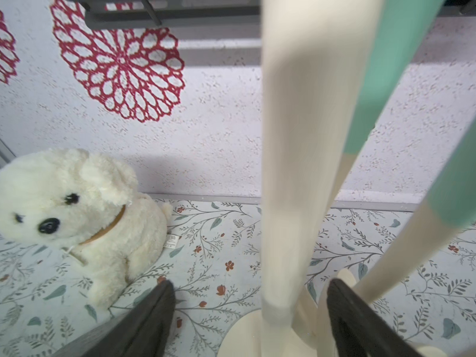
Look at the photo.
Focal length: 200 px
The plush dog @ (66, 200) sideways from the fingers: how far? -> 0.218 m to the left
How far forward until the jaws are level with the plush dog? -> 0.132 m
